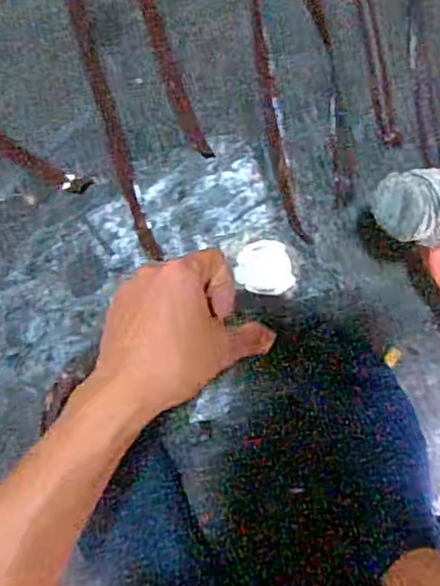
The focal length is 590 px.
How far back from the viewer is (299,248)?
54.6 cm

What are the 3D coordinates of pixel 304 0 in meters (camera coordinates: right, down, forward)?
(0.081, -0.279, 0.531)

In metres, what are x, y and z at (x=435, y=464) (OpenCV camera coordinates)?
(0.191, 0.150, 0.551)

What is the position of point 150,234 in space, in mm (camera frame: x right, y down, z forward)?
(-63, -54, 535)

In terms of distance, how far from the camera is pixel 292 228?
0.544 m

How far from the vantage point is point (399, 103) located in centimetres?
53.0

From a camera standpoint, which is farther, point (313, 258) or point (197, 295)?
point (313, 258)

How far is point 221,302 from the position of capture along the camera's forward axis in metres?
0.437

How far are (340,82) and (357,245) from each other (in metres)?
0.154

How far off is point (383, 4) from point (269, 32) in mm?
112

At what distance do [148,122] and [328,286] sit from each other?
22.7 centimetres

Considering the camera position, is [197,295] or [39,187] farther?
[39,187]

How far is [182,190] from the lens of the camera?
538mm

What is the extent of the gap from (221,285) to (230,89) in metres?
0.209

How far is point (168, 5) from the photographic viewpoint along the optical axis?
0.533 metres

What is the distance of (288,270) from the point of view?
514 mm

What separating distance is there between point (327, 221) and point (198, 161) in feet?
0.431

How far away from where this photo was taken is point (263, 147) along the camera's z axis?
0.536m

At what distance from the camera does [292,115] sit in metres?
0.536

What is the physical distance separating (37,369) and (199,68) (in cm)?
31.3
